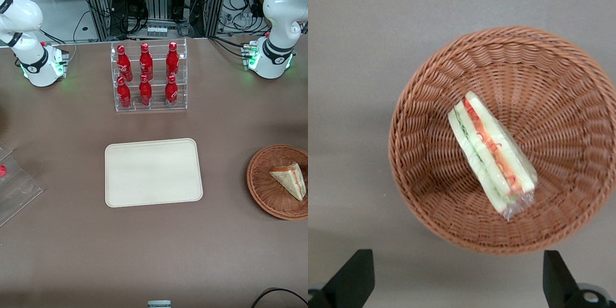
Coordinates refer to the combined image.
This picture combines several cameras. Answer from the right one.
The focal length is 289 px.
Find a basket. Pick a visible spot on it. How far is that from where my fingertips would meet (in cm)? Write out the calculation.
Where the fingertips would meet: at (460, 254), depth ≈ 16.3 cm
Basket: at (568, 128), depth ≈ 39.0 cm
Forward = object depth − fingertip depth = 39.0 − 16.3 = 22.7 cm
Right of the fingertips ≈ 13.0 cm
Down from the fingertips ≈ -9.7 cm
Total distance = √(forward² + right² + down²) = √(22.7² + 13.0² + (-9.7)²) = 27.9 cm
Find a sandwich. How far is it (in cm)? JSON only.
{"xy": [491, 155], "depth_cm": 31.4}
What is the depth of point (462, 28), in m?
0.361
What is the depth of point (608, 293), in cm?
49.5
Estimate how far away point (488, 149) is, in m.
0.318
